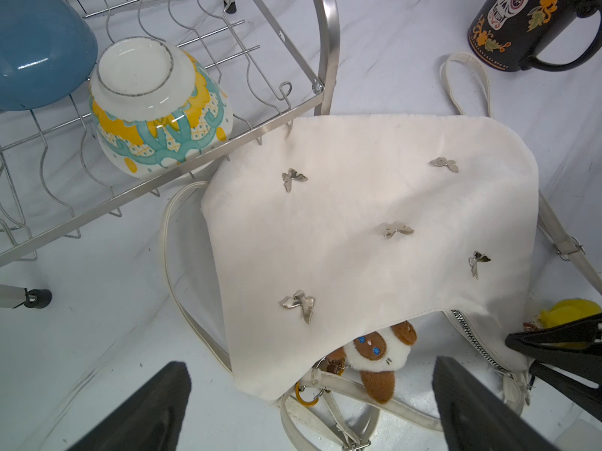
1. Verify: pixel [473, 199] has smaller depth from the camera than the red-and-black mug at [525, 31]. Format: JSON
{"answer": true}
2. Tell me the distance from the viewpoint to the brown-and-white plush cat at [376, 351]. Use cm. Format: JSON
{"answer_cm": 20.3}
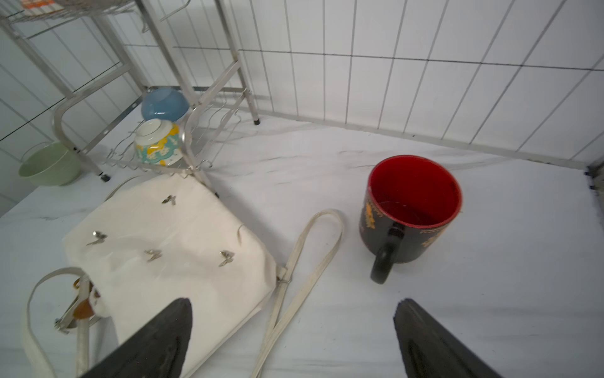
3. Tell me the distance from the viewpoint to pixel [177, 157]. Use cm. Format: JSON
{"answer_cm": 43.9}
